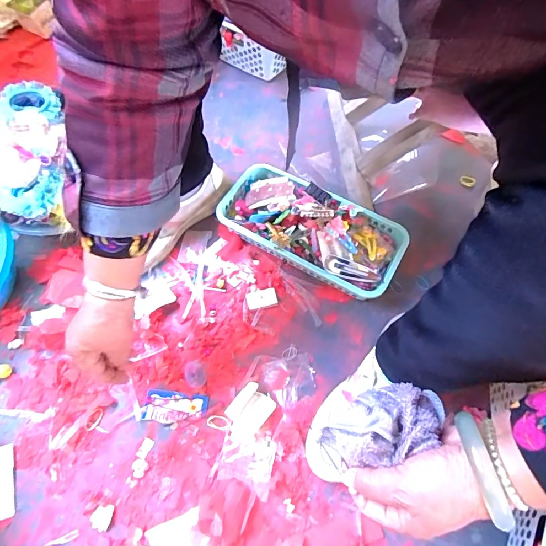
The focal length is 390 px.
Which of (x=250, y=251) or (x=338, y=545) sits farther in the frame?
(x=250, y=251)

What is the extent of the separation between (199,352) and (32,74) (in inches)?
27.48

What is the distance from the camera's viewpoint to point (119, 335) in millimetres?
383

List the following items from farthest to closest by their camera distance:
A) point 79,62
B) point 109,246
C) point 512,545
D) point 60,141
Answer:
point 60,141
point 512,545
point 109,246
point 79,62

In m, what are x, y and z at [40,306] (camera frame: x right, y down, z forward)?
(-0.336, 0.049, 0.559)

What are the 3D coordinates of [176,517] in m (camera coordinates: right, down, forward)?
(-0.110, 0.278, 0.439)

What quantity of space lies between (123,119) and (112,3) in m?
0.088

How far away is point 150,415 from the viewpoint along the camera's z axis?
0.490 metres

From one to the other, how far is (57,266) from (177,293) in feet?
0.618

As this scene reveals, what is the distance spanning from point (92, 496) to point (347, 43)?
51.8 cm

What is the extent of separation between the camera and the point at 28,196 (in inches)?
19.84

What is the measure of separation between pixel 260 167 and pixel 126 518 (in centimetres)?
49.3

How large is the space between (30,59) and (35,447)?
77.2 centimetres

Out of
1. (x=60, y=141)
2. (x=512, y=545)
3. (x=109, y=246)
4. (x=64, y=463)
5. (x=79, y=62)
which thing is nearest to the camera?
(x=79, y=62)

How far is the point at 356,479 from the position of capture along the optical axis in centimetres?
30.0

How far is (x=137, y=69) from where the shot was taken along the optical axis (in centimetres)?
28.0

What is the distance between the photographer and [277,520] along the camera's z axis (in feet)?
1.430

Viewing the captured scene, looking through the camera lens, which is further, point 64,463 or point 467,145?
point 467,145

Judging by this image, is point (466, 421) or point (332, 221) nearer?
point (466, 421)

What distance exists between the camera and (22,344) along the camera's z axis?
53.3 cm

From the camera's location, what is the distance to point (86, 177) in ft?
1.057

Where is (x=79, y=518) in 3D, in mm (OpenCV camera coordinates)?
(-223, 281, 443)

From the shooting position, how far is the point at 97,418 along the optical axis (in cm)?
48.7
